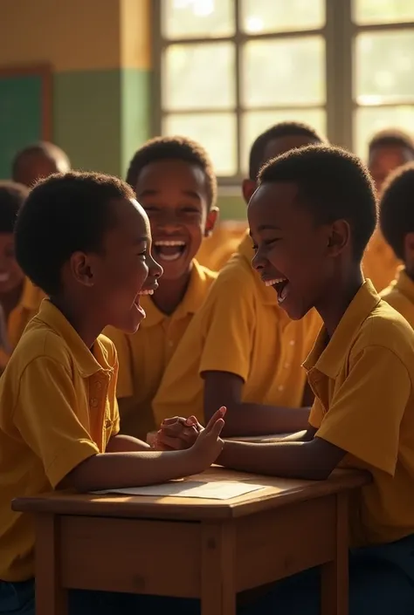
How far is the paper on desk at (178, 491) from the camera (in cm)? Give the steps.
Endpoints: (97, 491), (253, 491)
Real size ≈ 24.2 cm
Size in pixels = 253 − 97 = 156 px
Focal length ≈ 1210 px
Distance from the camera = focal length × real size ÷ size in pixels = 1210 × 24.2 ÷ 156 = 187.7 cm
